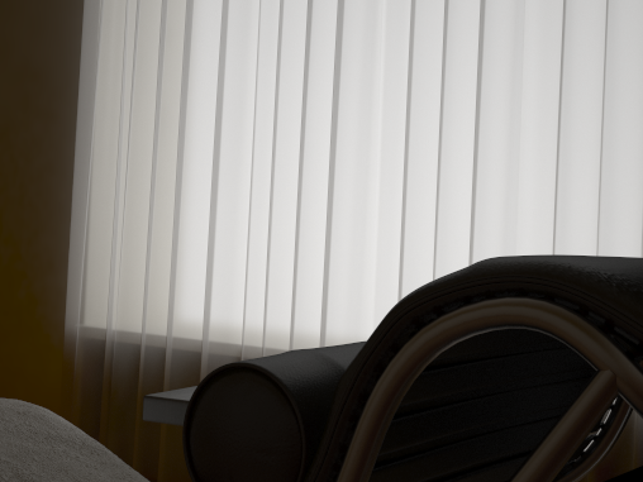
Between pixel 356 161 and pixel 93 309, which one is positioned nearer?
pixel 356 161

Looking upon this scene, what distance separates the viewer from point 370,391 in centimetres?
85

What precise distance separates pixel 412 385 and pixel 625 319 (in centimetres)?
20

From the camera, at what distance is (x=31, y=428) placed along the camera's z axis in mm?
1757

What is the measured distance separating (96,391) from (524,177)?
1.63 metres

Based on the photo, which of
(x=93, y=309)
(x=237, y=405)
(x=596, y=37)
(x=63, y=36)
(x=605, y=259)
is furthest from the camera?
(x=63, y=36)

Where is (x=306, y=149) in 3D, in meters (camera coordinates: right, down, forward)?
(-0.04, -0.25, 3.11)

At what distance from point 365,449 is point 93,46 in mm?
3046

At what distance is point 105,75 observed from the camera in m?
3.61

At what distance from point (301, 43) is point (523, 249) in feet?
2.97

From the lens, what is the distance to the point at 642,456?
8.33ft

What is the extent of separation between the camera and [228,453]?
91cm

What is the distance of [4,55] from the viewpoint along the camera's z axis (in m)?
4.05

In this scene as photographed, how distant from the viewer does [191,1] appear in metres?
3.38

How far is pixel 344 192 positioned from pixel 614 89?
797mm

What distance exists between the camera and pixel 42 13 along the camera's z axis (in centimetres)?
393

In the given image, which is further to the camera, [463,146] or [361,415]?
[463,146]

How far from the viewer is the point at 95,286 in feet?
11.9

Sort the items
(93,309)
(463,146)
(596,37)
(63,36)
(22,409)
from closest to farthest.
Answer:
(22,409)
(596,37)
(463,146)
(93,309)
(63,36)

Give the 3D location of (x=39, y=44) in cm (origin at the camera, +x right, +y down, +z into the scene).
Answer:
(-99, -69, 394)

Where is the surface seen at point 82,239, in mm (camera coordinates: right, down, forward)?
(-778, -5, 3662)

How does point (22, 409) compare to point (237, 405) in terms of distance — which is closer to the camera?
point (237, 405)

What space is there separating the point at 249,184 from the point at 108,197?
1.88 ft
